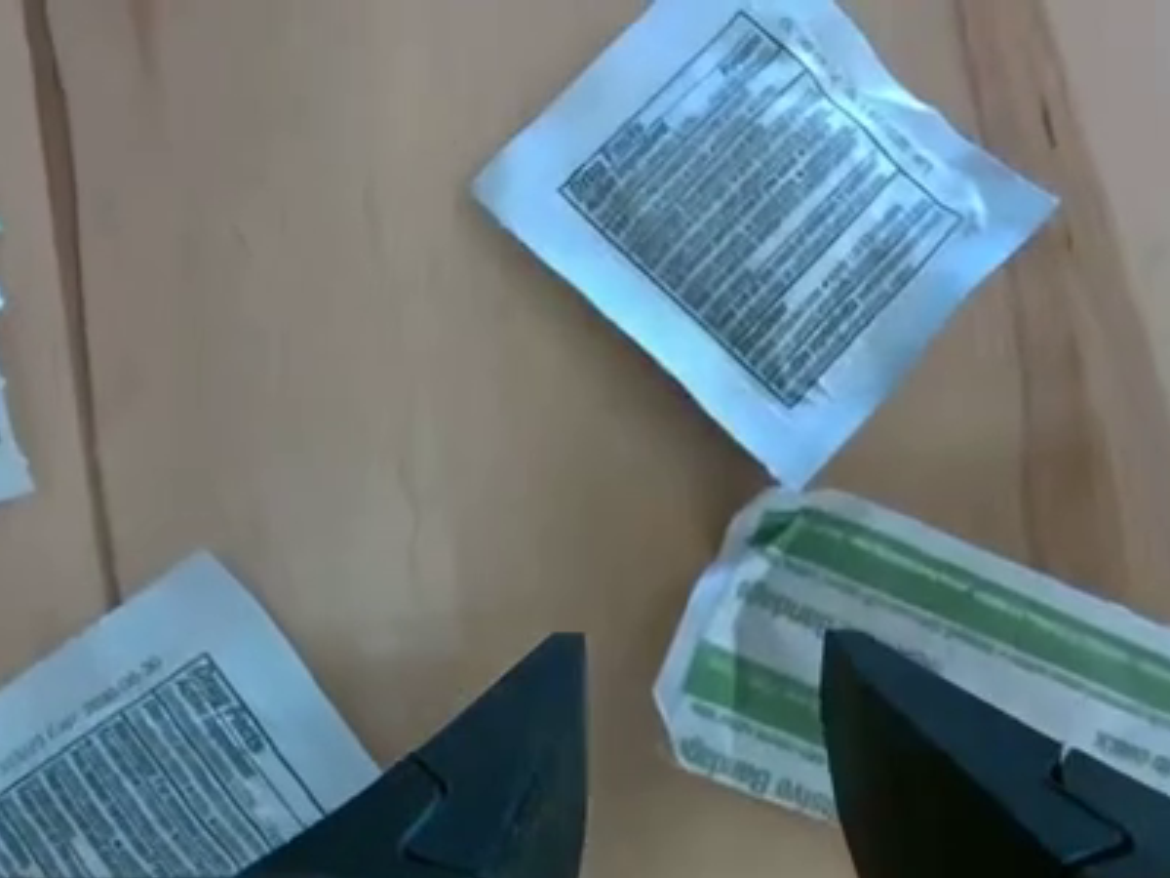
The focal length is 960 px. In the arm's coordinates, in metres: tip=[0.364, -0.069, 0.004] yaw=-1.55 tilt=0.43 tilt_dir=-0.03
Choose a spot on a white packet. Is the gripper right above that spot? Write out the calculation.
White packet: at (767, 209)
Spot straight below the gripper: (717, 670)
Error right in the picture: about 0.007 m
Error up in the picture: about 0.060 m
Picture right, in the arm's axes = (cos(yaw), sin(yaw)) = (cos(-1.55), sin(-1.55)) = (0.021, -1.000)
Picture up, in the arm's axes = (-sin(yaw), cos(yaw)) = (1.000, 0.021)
Move = error right * picture right + error up * picture up = 0.007 * (0.021, -1.000) + 0.060 * (1.000, 0.021) = (0.060, -0.006) m
Goal = tip + move = (0.364, -0.069) + (0.060, -0.006) = (0.424, -0.075) m
Length of the move = sqrt(0.060^2 + (-0.006)^2) = 0.060 m
Lined up (within 0.02 m)? 0.060 >= 0.02, so no
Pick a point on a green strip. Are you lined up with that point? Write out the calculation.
Green strip: at (811, 537)
Spot straight below the gripper: (717, 670)
Error right in the picture: about 0.012 m
Error up in the picture: about 0.018 m
Picture right, in the arm's axes = (cos(yaw), sin(yaw)) = (cos(-1.55), sin(-1.55)) = (0.021, -1.000)
Picture up, in the arm's axes = (-sin(yaw), cos(yaw)) = (1.000, 0.021)
Move = error right * picture right + error up * picture up = 0.012 * (0.021, -1.000) + 0.018 * (1.000, 0.021) = (0.018, -0.012) m
Goal = tip + move = (0.364, -0.069) + (0.018, -0.012) = (0.382, -0.081) m
Length of the move = sqrt(0.018^2 + (-0.012)^2) = 0.022 m
Lined up (within 0.02 m)? 0.022 >= 0.02, so no
